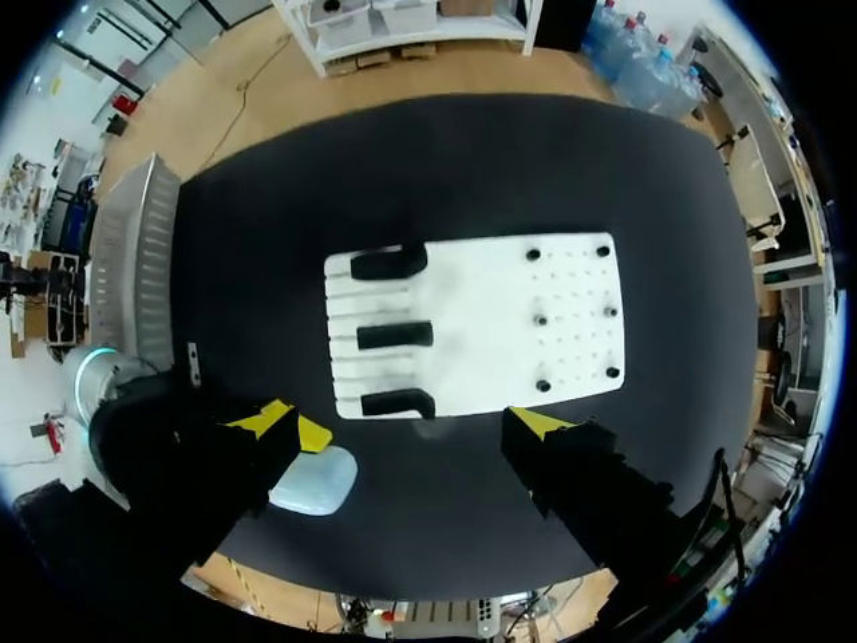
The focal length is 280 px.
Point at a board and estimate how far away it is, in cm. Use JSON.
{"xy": [496, 315], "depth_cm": 24.5}
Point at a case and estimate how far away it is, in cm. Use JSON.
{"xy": [315, 480], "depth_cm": 11.2}
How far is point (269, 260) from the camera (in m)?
0.279
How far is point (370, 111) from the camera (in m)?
0.271
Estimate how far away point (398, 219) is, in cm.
26.4
